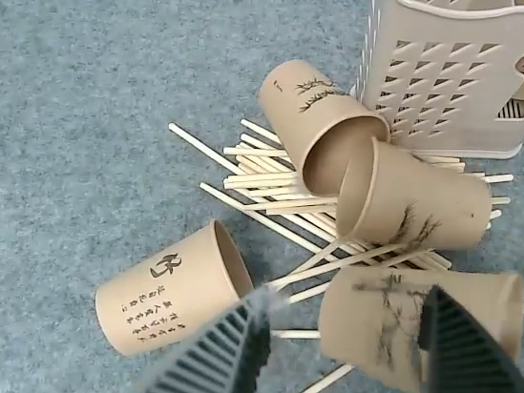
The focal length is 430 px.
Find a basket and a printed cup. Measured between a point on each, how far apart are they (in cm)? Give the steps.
Basket: at (449, 86), depth ≈ 27.7 cm
Printed cup: at (173, 297), depth ≈ 26.3 cm
Difference in the image plane ≈ 21.8 cm
Depth difference = 27.7 - 26.3 = 1.4 cm
Straight-line distance = √(difference in the image plane² + depth difference²) = √(21.8² + 1.4²) = 21.8 cm
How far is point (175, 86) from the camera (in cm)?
38.3
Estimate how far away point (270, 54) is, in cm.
39.6
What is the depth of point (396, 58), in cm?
25.6
